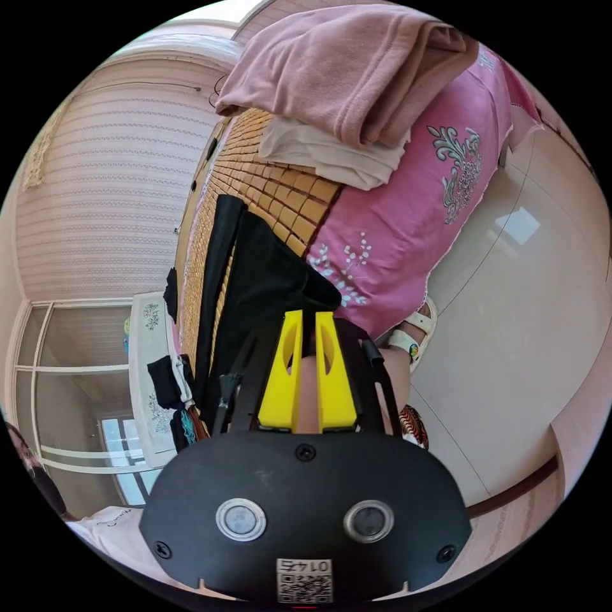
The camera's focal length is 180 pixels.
Which sits further from the lens, the point at (448, 335) or the point at (308, 214)? Use a full sentence.
Comparing the point at (308, 214) with the point at (448, 335), the object at greater depth is the point at (448, 335).

Which sits further from the lens, the point at (196, 240) or the point at (213, 206)? Use a full sentence.
Comparing the point at (213, 206) with the point at (196, 240), the object at greater depth is the point at (196, 240).

Which sits further from the lens, the point at (332, 266) or the point at (394, 194)? Use a full sentence.
Comparing the point at (394, 194) with the point at (332, 266), the object at greater depth is the point at (332, 266).

distance from camera to the point at (420, 167)? Use a full sentence.
The camera sees the point at (420, 167) at a depth of 11.1 centimeters.

